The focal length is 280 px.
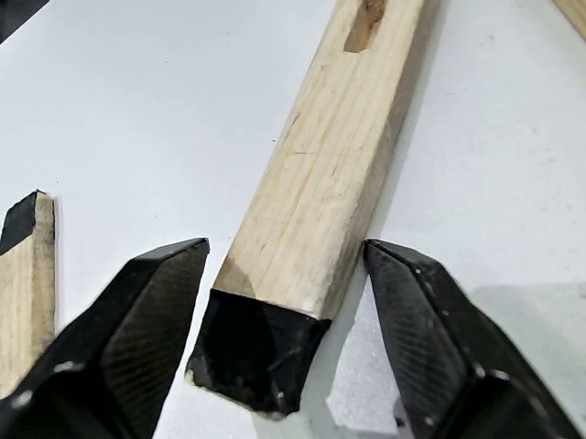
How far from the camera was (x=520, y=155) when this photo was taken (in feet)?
0.341

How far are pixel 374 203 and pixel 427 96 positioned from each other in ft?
0.190

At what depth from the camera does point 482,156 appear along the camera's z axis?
10.8 cm

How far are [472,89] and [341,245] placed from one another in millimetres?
94

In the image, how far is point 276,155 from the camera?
0.334ft

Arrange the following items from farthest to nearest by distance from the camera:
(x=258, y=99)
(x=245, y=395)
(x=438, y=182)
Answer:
(x=258, y=99)
(x=438, y=182)
(x=245, y=395)

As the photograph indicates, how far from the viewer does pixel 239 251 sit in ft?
0.311

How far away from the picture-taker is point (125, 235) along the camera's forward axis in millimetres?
148

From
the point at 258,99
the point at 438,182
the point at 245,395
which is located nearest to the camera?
the point at 245,395

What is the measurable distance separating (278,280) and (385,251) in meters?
0.035

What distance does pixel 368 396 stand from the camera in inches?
3.54

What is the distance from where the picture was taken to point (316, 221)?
96 mm

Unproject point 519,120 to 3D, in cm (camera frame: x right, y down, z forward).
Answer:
(8.9, -4.5, 10.9)

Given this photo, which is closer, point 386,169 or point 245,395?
point 245,395

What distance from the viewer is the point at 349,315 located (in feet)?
0.334

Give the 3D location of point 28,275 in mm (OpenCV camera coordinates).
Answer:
(-135, 21, 141)

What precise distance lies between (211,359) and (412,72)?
0.450 feet

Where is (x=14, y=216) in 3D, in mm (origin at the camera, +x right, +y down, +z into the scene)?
(-165, -11, 162)

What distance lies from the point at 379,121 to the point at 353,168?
0.069ft

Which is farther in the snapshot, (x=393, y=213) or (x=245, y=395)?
(x=393, y=213)

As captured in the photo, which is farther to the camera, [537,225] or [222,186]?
[222,186]

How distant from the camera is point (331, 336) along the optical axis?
0.331 ft

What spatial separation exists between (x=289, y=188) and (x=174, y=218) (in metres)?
0.075
